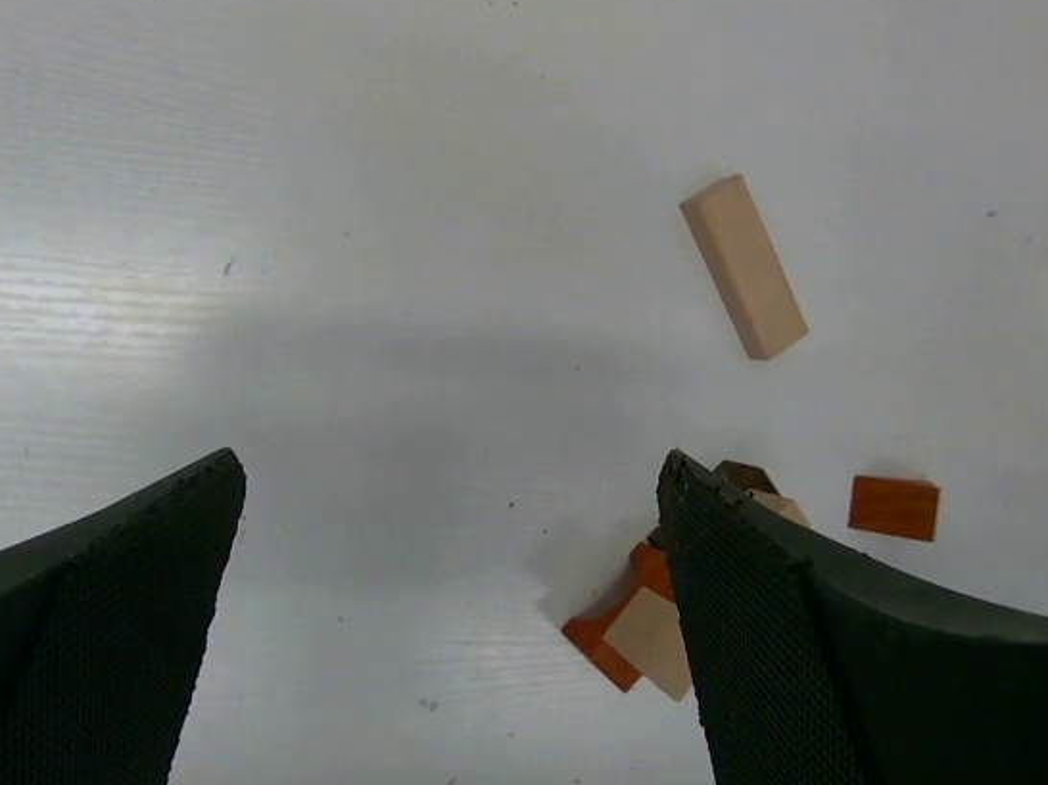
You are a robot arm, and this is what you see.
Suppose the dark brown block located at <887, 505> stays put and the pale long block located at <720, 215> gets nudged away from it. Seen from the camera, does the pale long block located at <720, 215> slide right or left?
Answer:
left
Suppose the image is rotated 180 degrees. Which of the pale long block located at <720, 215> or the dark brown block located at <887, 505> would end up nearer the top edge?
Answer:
the dark brown block
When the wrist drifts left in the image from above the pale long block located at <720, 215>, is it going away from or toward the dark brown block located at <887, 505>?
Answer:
away from
